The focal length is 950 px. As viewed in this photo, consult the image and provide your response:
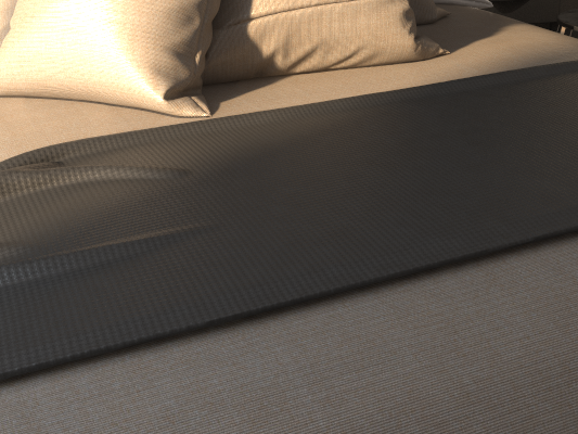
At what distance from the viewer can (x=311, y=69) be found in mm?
2036

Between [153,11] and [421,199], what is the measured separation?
2.32ft

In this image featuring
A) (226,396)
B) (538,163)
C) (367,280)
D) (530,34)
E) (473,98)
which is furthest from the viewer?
(530,34)

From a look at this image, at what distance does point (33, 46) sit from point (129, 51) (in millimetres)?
209

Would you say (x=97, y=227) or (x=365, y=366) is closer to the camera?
(x=365, y=366)

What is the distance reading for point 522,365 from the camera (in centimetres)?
107

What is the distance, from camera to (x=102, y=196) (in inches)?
54.7

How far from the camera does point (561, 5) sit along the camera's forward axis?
351 cm

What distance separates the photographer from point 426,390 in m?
1.03

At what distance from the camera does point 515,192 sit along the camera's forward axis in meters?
1.35

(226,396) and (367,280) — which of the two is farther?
(367,280)

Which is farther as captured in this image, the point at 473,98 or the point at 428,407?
the point at 473,98

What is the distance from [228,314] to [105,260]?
0.67 feet

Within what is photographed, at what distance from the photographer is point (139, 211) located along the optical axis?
1.34 meters

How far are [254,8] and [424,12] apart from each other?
660 millimetres

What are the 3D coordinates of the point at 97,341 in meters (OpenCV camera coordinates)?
(-0.21, 0.14, 1.06)

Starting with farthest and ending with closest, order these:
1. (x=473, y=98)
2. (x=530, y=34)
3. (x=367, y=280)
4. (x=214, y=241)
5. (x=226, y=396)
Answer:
(x=530, y=34) > (x=473, y=98) > (x=214, y=241) > (x=367, y=280) > (x=226, y=396)

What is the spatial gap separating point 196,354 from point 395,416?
0.75 feet

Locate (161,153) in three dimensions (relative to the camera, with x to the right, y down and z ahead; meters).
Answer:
(-0.20, -0.10, 1.53)

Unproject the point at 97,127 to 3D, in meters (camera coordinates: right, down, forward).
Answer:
(-0.34, -0.16, 1.74)

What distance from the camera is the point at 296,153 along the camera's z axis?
59.6 inches

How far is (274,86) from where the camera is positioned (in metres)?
1.96

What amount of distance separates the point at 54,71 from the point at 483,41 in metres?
1.01
